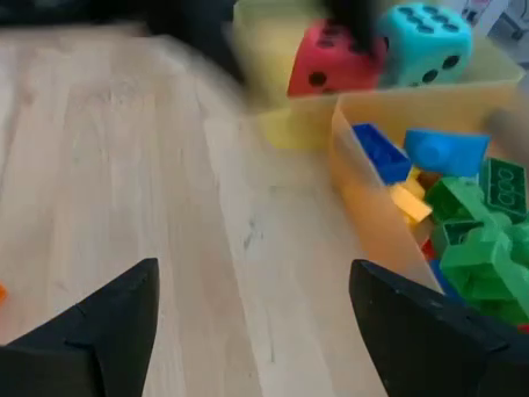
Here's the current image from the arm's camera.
> What is the lateral distance, with direction, from the gripper tips to the green brick at 502,174, in cm?
right: 24.1 cm
> Q: Based on the wrist camera image, which vertical direction must the end effector shift to point directly at the cyan die at 425,30?
up
> To center the gripper on the cyan die at 425,30, go left or right?
right
> Left or right: which way must the jaws travel to line up with the blue brick at 391,163?
right
